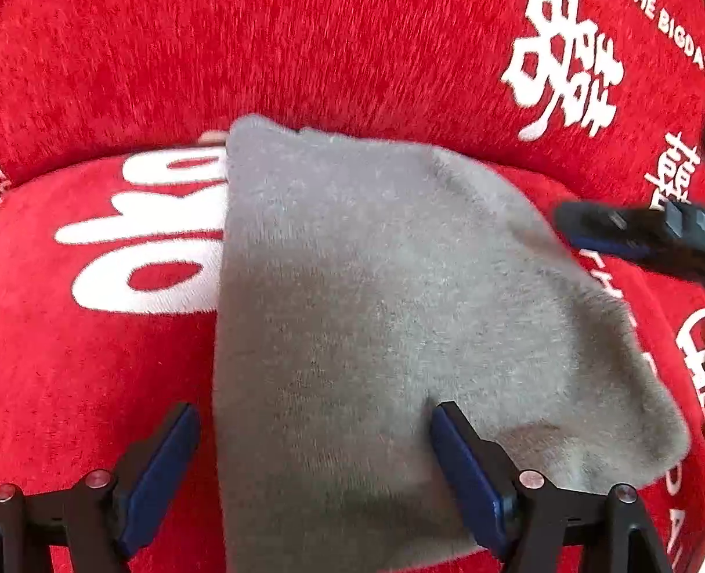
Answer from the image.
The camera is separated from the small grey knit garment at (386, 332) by 5.2 inches.
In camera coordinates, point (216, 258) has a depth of 8.0 inches.
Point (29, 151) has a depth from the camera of 8.4 inches.
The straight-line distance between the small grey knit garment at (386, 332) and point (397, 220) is 2.7 inches.
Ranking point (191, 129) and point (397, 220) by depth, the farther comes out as point (191, 129).
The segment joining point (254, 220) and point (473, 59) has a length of 9.3 inches.
